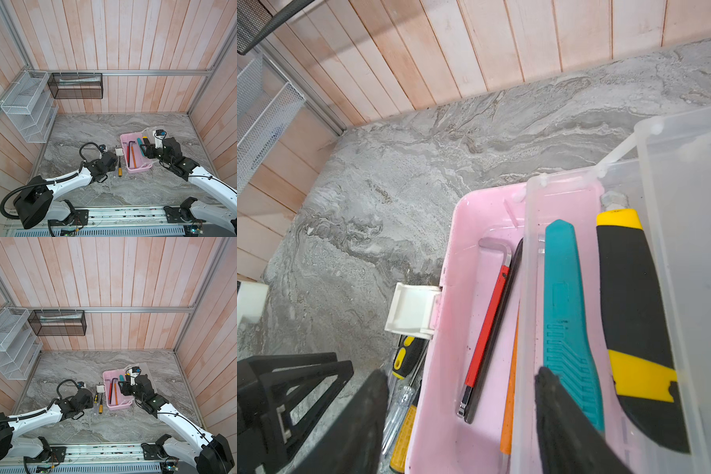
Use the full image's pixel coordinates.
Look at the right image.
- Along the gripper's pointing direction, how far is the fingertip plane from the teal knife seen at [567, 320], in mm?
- Still 78 mm.
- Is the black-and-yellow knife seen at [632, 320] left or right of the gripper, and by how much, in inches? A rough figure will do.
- Approximately 4 in right.
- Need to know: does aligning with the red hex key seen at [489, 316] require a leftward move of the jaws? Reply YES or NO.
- NO
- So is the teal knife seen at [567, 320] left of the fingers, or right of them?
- For the teal knife seen at [567, 320], it's right.
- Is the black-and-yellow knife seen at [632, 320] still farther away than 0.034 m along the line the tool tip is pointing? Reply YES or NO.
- YES
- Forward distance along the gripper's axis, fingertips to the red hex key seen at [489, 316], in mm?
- Roughly 163 mm ahead of the tips.
